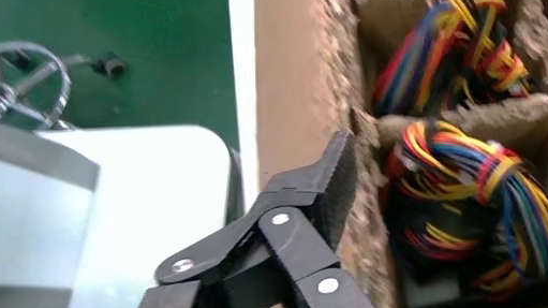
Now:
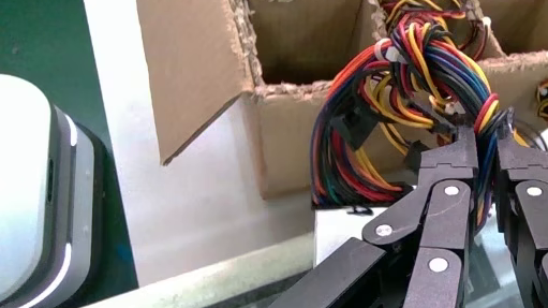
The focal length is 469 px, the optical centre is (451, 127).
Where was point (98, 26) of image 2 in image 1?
[243, 110]
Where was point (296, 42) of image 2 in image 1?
hidden
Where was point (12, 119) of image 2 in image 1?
[197, 169]
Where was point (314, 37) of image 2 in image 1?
hidden
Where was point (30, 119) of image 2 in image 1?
[211, 169]
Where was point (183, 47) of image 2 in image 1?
hidden
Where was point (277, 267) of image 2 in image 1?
out of view
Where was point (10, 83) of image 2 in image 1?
[198, 134]
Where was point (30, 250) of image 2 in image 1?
hidden
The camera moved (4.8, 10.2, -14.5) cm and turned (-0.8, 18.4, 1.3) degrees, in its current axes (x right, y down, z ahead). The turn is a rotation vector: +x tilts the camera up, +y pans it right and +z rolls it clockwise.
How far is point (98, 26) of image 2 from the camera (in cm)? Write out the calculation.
In image 1: (243, 110)
Lens distortion: small
With the camera's turn undone = (243, 110) rotated by (0.8, -18.4, -1.3) degrees = (23, 106)
Shift in y = 106 - 26 = 80 px
Pixels from centre = 106 - 127 = -21 px
Depth = (focal length × move down - pixels from centre × move ahead) / shift = (469 × 10.2 - (-21) × (-14.5)) / 80 = (4783.8 - 304.5) / 80 = 4479.3 / 80 = 56.0 cm
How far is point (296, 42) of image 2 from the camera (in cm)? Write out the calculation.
In image 1: hidden, so can't triangulate
Estimated depth ≈ 38.9 cm
